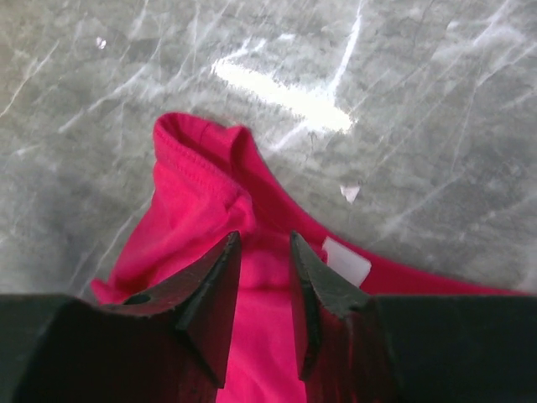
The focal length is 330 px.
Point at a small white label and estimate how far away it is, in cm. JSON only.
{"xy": [347, 264], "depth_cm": 16.3}
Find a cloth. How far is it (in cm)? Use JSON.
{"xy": [216, 189], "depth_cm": 15.9}
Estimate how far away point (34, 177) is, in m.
0.235
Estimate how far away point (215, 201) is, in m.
0.160
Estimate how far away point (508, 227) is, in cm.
15.4
